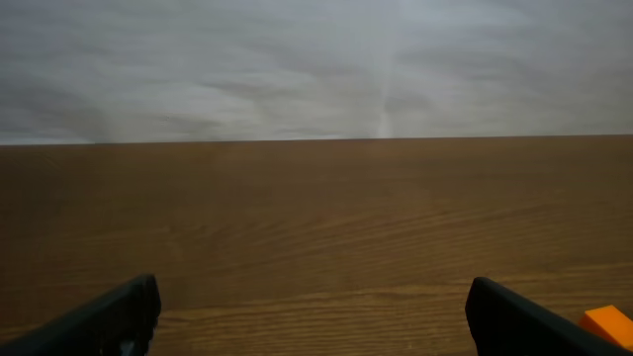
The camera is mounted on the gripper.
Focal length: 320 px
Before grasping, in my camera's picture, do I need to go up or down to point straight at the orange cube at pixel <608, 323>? Down.
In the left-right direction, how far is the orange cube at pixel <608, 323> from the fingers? Right by 19.8 cm.
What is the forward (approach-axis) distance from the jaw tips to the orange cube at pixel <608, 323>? Roughly 9.2 cm.
